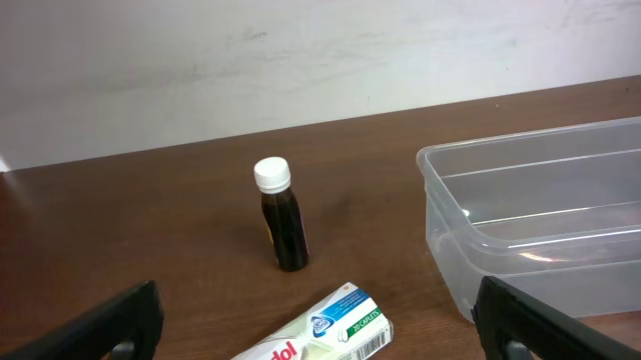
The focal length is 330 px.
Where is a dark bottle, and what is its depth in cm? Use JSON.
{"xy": [281, 211], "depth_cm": 28.8}
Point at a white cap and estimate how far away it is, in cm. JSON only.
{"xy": [272, 175], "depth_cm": 27.2}
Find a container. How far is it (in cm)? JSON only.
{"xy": [533, 193], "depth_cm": 32.6}
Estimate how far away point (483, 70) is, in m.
0.608
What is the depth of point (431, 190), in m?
0.268
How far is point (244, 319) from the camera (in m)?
0.283
